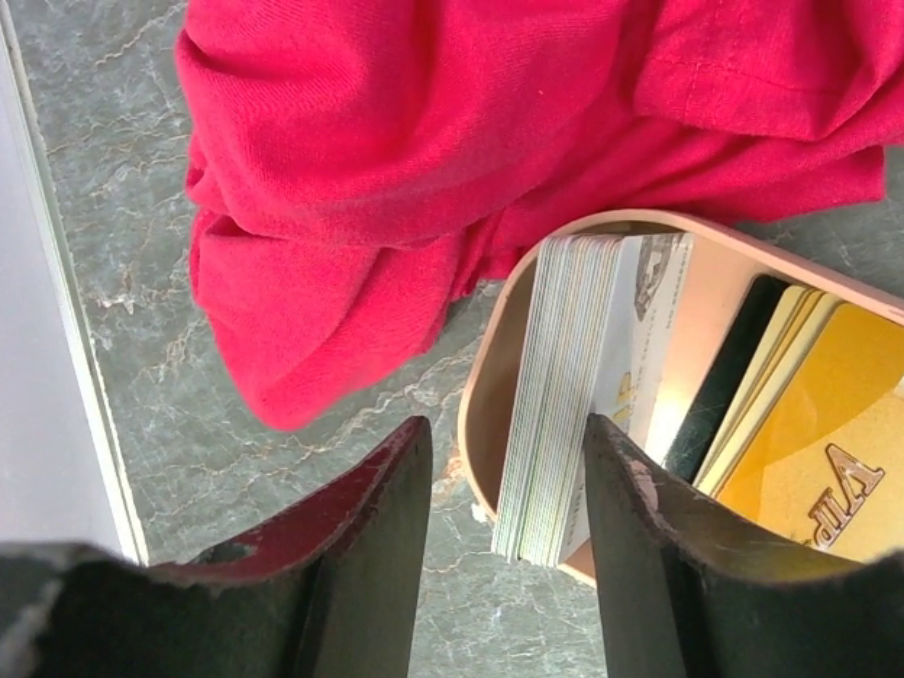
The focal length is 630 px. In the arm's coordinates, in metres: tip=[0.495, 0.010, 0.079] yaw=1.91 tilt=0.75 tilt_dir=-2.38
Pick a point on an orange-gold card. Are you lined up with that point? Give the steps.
Orange-gold card: pixel (894, 433)
Going straight down, the gripper lands at: (515, 419)
Error right in the picture ≈ 0.089 m
Error up in the picture ≈ -0.005 m
Picture right, in the arm's axes = (cos(yaw), sin(yaw)) = (cos(1.91), sin(1.91)) = (-0.333, 0.943)
Picture up, in the arm's axes = (-sin(yaw), cos(yaw)) = (-0.943, -0.333)
Move = error right × picture right + error up × picture up = 0.089 × (-0.333, 0.943) + (-0.005) × (-0.943, -0.333) = (-0.025, 0.086) m
New position = tip + move = (0.495, 0.010) + (-0.025, 0.086) = (0.470, 0.096) m
Length of the move = √((-0.025)² + 0.086²) = 0.090 m
Lined up (within 0.02 m)? 0.090 ≥ 0.02, so no
